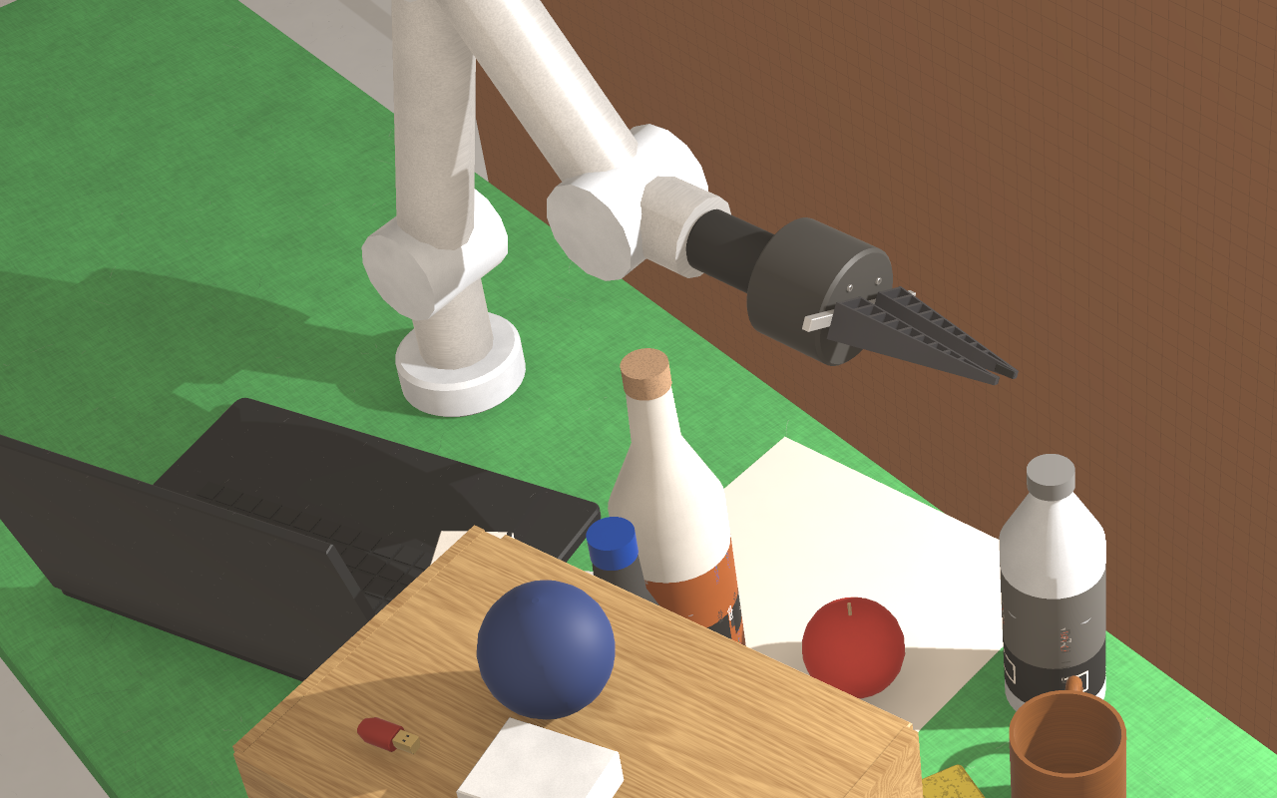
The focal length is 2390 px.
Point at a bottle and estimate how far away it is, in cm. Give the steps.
Position in the image: (1053, 588)
Edges: (1001, 583), (1105, 579)
Size in the image = √((1105 − 1001)² + (583 − 579)²) = 104 px
Physical size ≈ 6.6 cm
Depth = focal length × physical size ÷ size in the image = 2390 × 6.6 ÷ 104 = 151.7 cm
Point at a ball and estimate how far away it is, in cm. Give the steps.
Position in the image: (546, 649)
Edges: (496, 699), (595, 600)
Size in the image = √((595 − 496)² + (699 − 600)²) = 140 px
Physical size ≈ 7.2 cm
Depth = focal length × physical size ÷ size in the image = 2390 × 7.2 ÷ 140 = 122.9 cm
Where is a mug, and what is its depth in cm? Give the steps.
Position in the image: (1067, 746)
Edges: (1009, 736), (1125, 736)
Size in the image = 1125 − 1009 = 116 px
Physical size ≈ 7.2 cm
Depth = focal length × physical size ÷ size in the image = 2390 × 7.2 ÷ 116 = 148.3 cm
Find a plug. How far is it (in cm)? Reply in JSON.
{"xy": [387, 735], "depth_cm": 125.5}
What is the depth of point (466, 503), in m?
1.826
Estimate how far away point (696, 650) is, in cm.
128.9
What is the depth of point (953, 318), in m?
2.321
